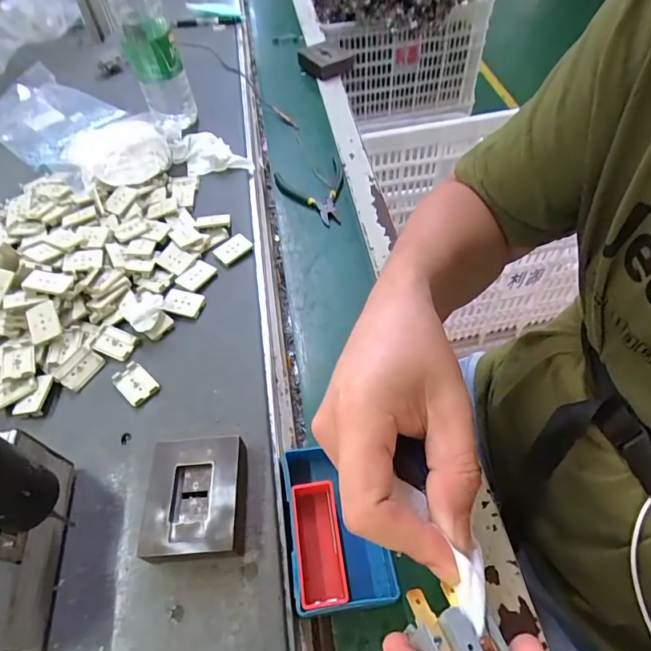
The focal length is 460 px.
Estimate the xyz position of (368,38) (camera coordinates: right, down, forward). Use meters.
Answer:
(0.131, -0.880, 1.394)

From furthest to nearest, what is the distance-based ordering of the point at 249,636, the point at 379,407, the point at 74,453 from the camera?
the point at 74,453, the point at 249,636, the point at 379,407

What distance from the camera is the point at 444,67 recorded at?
1.477 meters

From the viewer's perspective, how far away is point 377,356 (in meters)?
0.198

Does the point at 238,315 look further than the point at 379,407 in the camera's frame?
Yes

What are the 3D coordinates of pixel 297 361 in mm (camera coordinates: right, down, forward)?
(-29, 37, 464)

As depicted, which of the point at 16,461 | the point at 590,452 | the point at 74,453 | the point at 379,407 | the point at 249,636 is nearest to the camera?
the point at 379,407

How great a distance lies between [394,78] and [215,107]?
648mm

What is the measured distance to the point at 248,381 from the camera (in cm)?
40.7

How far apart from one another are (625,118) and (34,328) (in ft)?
1.591

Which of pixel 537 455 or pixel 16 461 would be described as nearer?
pixel 16 461

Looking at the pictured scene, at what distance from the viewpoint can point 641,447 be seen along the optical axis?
1.024 feet

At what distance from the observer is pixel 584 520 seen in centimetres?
34.9

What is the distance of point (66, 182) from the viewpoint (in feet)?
1.798

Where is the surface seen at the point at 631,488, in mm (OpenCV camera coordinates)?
(214, 114, 319)

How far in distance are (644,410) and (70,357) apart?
18.03 inches

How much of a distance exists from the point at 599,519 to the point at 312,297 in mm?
321

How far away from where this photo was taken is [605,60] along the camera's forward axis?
0.836ft

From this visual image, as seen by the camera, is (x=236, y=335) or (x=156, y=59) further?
(x=156, y=59)

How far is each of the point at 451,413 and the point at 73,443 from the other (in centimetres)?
32.7

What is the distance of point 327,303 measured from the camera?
19.15 inches

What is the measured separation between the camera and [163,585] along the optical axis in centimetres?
31.2

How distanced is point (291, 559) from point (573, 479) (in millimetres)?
222
